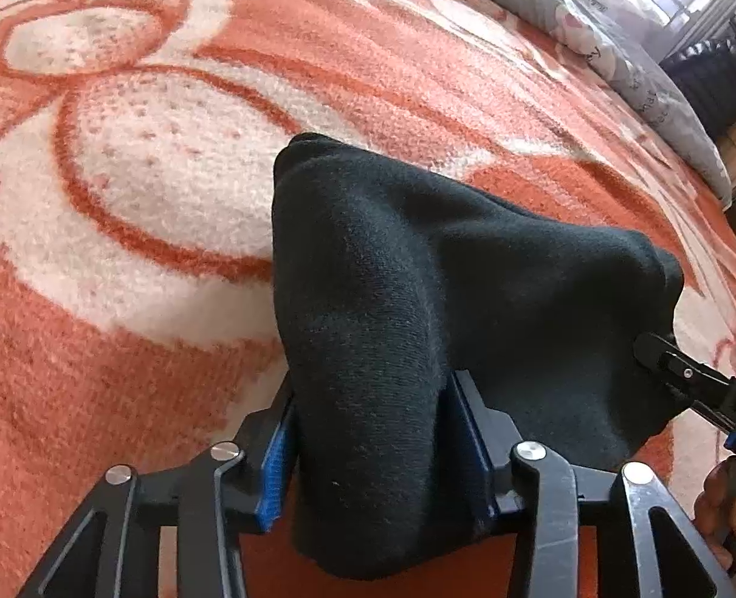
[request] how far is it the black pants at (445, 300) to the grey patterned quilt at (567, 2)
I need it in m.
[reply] About 0.983m, straight-line.
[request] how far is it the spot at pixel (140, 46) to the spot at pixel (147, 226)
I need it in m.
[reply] About 0.190m, straight-line.
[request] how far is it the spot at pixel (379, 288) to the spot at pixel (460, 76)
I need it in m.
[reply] About 0.351m, straight-line.
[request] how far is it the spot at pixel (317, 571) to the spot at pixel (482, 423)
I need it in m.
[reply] About 0.094m, straight-line.
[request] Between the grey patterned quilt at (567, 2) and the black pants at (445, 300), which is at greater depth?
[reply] My answer is the grey patterned quilt.
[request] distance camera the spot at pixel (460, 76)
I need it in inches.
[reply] I'd estimate 13.8in.
